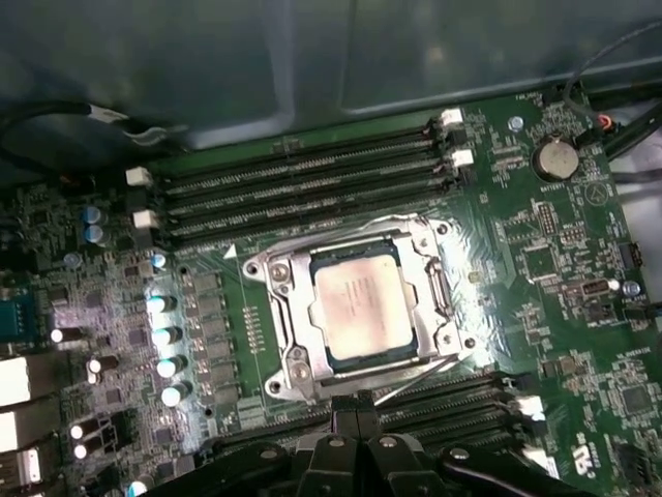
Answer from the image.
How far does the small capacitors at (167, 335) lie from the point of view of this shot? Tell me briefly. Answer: Maybe 0.181 m.
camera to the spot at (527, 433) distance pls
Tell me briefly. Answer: I'd estimate 0.177 m.
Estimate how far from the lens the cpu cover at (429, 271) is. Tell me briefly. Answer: Maybe 0.194 m.
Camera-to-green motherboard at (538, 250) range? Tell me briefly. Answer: 0.204 m or so.
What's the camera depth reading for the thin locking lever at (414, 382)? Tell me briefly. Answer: Roughly 0.190 m.
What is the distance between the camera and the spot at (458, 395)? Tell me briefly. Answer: Depth: 0.190 m.
